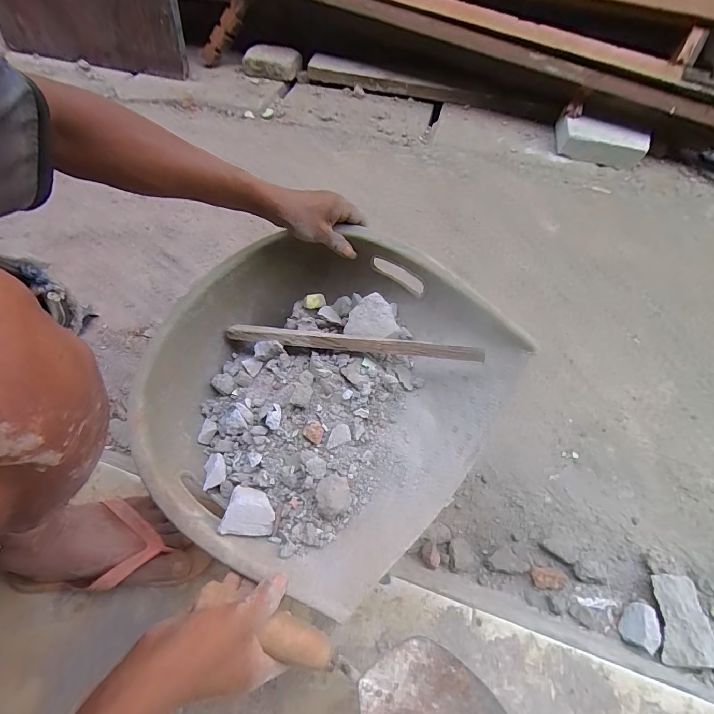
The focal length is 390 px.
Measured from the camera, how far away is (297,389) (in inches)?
19.07

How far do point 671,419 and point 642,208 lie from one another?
0.646m

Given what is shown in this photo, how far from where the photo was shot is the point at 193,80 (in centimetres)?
145.6

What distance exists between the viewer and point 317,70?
1.367 metres

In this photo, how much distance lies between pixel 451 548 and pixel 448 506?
0.249 ft

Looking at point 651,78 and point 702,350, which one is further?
point 651,78

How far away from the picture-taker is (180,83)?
1.427m

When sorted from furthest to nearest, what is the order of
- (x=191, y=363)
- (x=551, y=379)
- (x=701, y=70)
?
(x=701, y=70)
(x=551, y=379)
(x=191, y=363)

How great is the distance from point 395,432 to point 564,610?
43.6cm

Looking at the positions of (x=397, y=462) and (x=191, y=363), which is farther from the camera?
(x=191, y=363)

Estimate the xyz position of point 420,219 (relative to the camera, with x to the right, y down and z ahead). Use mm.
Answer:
(175, -374, 1066)

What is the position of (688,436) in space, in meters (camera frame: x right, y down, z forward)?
(0.652, 0.156, 0.767)

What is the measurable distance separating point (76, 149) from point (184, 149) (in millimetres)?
97

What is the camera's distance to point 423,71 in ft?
5.245

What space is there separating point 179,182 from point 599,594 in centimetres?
84.1

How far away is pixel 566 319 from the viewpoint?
2.992ft

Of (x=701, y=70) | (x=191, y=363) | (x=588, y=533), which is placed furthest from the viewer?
(x=701, y=70)

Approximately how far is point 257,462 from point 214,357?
0.189 meters

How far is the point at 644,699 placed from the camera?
1.408 feet

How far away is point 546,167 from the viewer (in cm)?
124.3

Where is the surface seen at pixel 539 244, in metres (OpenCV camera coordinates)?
(0.465, -0.286, 0.994)

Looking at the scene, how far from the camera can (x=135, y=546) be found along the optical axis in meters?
0.453

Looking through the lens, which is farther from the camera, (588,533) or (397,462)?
(588,533)
